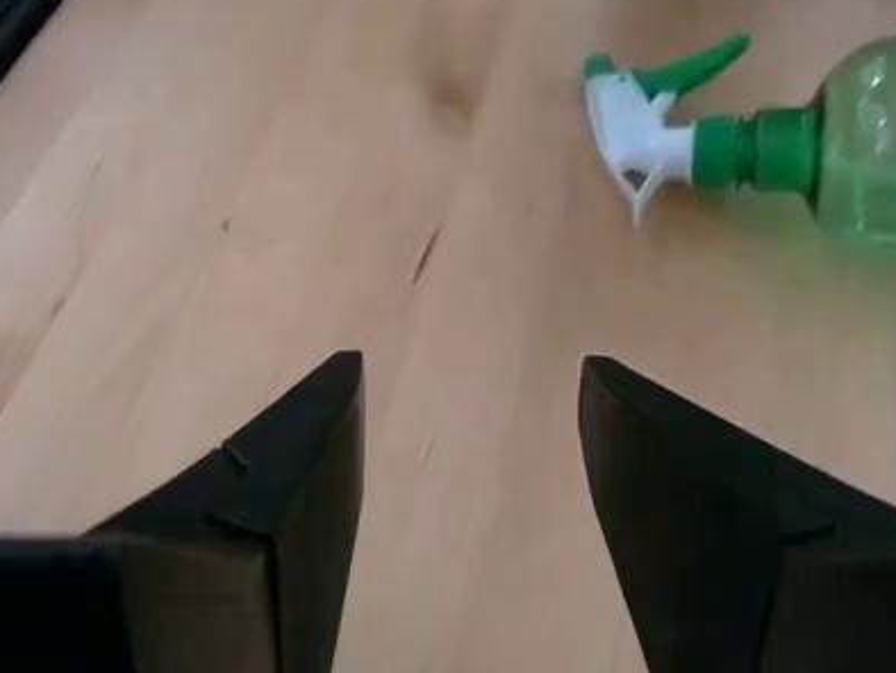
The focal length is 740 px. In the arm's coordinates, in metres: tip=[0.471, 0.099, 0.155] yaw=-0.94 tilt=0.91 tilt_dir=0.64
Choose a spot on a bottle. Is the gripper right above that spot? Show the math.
Bottle: at (869, 144)
Spot straight below the gripper: (445, 575)
Error right in the image ≈ 0.157 m
Error up in the image ≈ 0.138 m
Image right, in the arm's axes = (cos(yaw), sin(yaw)) = (cos(-0.94), sin(-0.94)) = (0.590, -0.808)
Image up, in the arm's axes = (-sin(yaw), cos(yaw)) = (0.808, 0.590)
Move = error right * image right + error up * image up = 0.157 * (0.590, -0.808) + 0.138 * (0.808, 0.590) = (0.204, -0.045) m
Goal = tip + move = (0.471, 0.099) + (0.204, -0.045) = (0.675, 0.054) m
Distance to move = sqrt(0.204^2 + (-0.045)^2) = 0.209 m
Lined up (within 0.02 m)? 0.209 >= 0.02, so no
